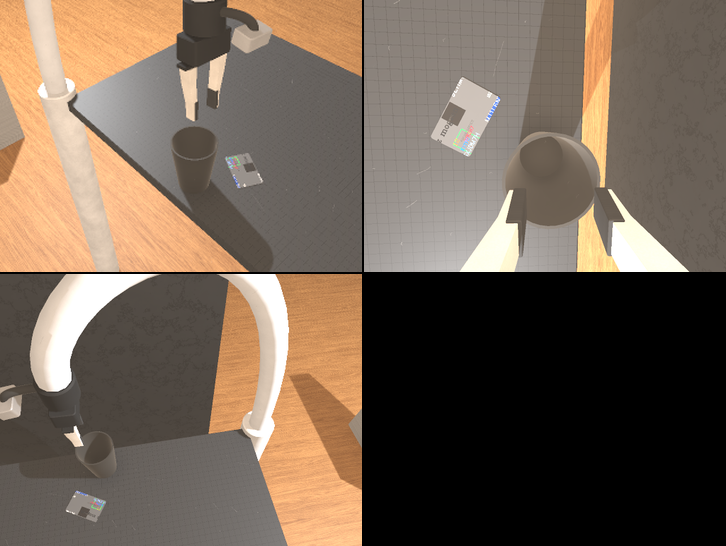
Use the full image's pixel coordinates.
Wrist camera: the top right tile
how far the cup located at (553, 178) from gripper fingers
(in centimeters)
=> About 17.9 centimeters.
